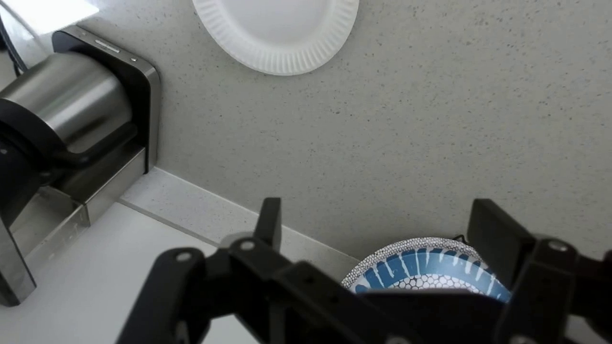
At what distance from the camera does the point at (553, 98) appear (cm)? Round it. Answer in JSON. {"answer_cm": 44}
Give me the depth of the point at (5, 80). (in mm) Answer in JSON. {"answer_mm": 773}
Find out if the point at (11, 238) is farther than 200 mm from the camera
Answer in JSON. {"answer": true}
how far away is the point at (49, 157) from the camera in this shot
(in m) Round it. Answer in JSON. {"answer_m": 0.47}
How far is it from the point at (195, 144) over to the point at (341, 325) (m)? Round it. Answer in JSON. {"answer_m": 0.65}
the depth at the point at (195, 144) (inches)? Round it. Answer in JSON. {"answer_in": 26}
